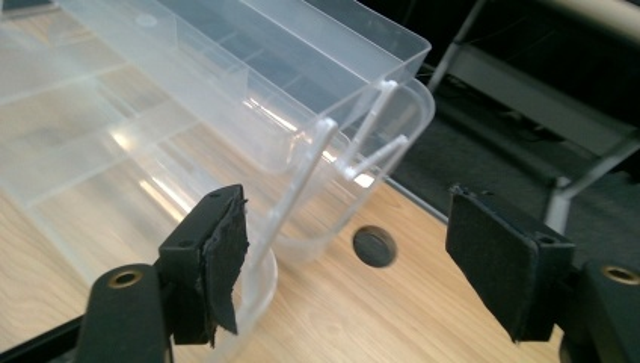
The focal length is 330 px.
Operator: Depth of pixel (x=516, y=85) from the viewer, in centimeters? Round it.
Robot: 131 cm
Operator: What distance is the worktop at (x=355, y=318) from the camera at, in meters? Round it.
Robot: 0.29 m
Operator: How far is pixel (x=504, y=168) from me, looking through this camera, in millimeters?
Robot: 1494 mm
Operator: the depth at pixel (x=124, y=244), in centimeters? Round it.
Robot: 28 cm
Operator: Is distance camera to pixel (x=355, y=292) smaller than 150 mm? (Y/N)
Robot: N
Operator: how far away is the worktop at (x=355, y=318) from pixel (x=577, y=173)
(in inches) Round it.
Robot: 71 in
